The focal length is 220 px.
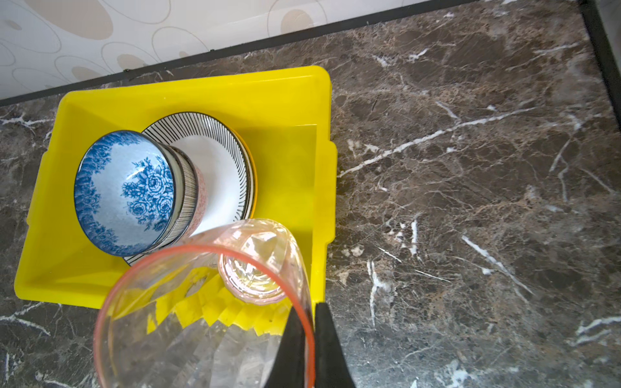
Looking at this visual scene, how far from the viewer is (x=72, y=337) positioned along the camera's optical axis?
33.9 centimetres

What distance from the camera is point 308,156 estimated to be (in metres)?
0.308

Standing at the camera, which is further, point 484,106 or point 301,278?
point 484,106

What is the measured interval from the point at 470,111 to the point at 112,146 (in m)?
0.421

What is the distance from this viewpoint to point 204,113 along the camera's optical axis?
29.7cm

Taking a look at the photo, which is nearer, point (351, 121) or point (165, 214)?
point (165, 214)

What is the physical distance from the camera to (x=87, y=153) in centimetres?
22.2

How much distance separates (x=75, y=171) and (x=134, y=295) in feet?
1.036

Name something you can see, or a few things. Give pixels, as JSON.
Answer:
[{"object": "pink tumbler", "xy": [201, 303]}]

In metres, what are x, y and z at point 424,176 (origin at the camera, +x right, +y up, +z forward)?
(0.146, 0.018, 0.278)

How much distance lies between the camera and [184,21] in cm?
36.1

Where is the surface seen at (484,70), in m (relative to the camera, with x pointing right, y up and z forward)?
(0.229, 0.150, 0.286)

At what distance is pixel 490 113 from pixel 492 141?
1.42 inches

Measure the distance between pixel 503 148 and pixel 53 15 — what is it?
0.677 meters

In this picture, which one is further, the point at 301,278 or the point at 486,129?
the point at 486,129

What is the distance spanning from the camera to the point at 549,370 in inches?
8.77

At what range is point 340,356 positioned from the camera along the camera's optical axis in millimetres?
65

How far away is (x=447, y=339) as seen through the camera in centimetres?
24.4
